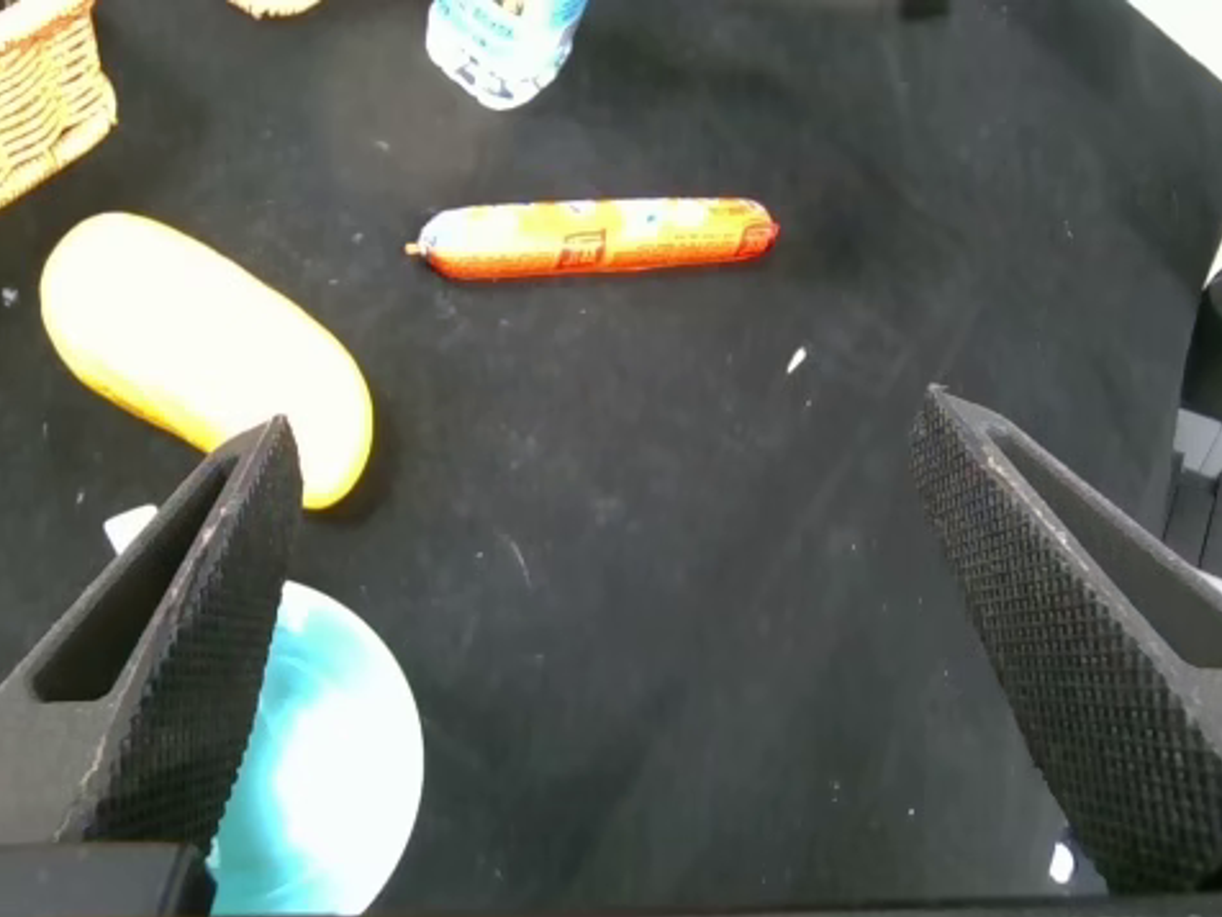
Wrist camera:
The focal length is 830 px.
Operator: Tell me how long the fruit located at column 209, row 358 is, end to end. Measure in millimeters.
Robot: 113 mm
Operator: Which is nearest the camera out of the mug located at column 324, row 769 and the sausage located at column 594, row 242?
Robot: the mug
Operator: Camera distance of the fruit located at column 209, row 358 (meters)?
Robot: 0.254 m
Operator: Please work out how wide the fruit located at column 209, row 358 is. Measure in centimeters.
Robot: 5.5 cm
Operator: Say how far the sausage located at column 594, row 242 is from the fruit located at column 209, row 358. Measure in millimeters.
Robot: 163 mm
